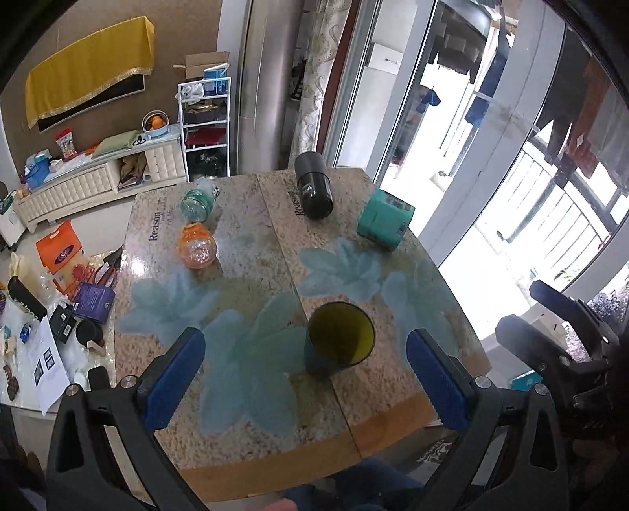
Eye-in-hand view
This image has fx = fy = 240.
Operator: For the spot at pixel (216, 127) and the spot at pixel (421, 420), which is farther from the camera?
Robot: the spot at pixel (216, 127)
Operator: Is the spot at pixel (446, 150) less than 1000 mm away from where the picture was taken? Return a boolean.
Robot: false
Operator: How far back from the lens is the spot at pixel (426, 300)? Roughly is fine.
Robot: roughly 434 mm
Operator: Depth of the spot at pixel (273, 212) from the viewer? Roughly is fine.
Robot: roughly 510 mm
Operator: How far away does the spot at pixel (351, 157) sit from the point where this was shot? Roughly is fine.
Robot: roughly 1830 mm
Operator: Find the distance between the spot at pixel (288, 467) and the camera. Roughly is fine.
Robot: roughly 230 mm
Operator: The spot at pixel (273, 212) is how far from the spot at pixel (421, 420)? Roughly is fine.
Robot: roughly 489 mm
